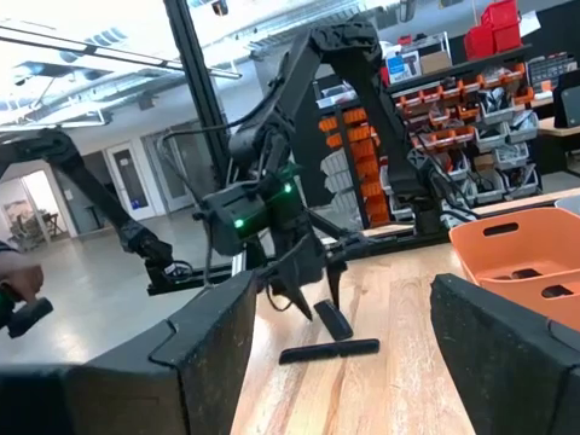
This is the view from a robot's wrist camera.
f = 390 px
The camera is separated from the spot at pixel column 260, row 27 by 4.43m.
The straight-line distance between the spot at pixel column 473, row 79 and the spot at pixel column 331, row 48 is 1.77m.
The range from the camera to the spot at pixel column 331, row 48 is 0.56m.
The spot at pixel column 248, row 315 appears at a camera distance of 0.10m.
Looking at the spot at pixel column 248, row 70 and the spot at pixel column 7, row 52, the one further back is the spot at pixel column 248, row 70.
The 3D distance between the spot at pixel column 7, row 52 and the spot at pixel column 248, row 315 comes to 4.93m.
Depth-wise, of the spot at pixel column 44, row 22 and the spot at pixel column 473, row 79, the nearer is the spot at pixel column 473, row 79.
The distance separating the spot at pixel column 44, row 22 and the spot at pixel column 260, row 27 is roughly 2.09m.
